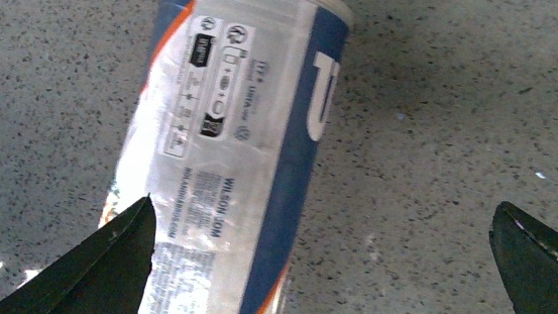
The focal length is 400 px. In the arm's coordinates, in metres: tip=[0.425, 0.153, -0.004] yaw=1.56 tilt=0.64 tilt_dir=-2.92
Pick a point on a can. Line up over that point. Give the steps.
Can: at (227, 125)
Where the gripper would land: (333, 187)
Offset right in the picture ≈ -0.031 m
Offset up in the picture ≈ 0.024 m
Picture right, in the arm's axes = (cos(yaw), sin(yaw)) = (cos(1.56), sin(1.56)) = (0.011, 1.000)
Picture up, in the arm's axes = (-sin(yaw), cos(yaw)) = (-1.000, 0.011)
Move = offset right · picture right + offset up · picture up = -0.031 · (0.011, 1.000) + 0.024 · (-1.000, 0.011) = (-0.024, -0.031) m
Target = tip + move = (0.425, 0.153) + (-0.024, -0.031) = (0.401, 0.122) m
Length of the move = √((-0.024)² + (-0.031)²) = 0.039 m
Already lined up (within 0.02 m)? 0.039 ≥ 0.02, so no
